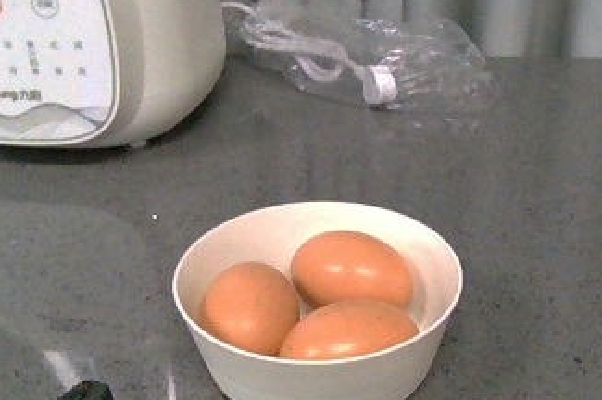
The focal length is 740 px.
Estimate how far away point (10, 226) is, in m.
0.436
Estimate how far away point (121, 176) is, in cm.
49.7
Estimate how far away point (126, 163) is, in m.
0.515
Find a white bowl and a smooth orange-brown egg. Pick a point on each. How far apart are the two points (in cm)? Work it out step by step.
White bowl: at (291, 393), depth ~ 27.2 cm
Smooth orange-brown egg: at (336, 265), depth ~ 32.6 cm
Difference across the image ~ 4.8 cm
Depth difference = 32.6 - 27.2 = 5.4 cm
Total distance = sqrt(difference across the image**2 + depth difference**2) = sqrt(4.8**2 + 5.4**2) = 7.2 cm
